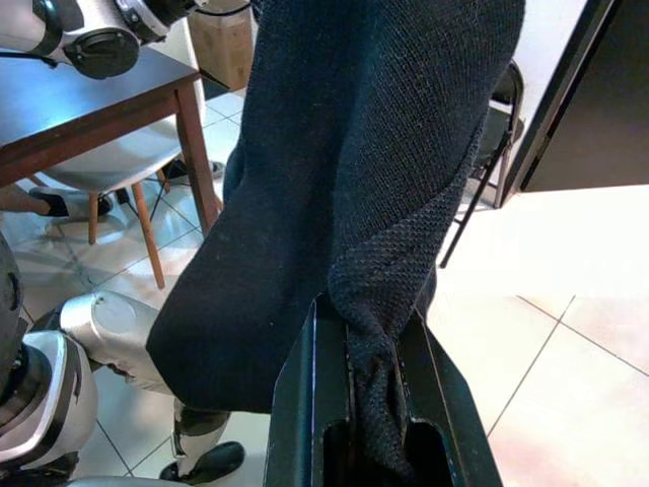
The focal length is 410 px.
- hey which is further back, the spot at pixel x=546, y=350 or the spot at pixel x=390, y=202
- the spot at pixel x=546, y=350
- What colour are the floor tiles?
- The floor tiles are white.
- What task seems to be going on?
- A robot gripper seems to be handling a piece of fabric, perhaps to fold it or move it.
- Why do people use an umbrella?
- People use an umbrella to stay dry in the rain or shaded from the sun.
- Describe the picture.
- A black gripper pinches a dark knitted fabric above a tiled floor, with parts of a white robot, a table and chairs around it.
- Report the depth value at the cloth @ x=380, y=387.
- 2.6 inches
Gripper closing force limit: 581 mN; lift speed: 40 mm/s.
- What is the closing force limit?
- The closing force limit is 581 mN.
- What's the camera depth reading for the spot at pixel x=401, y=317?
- 2.9 inches
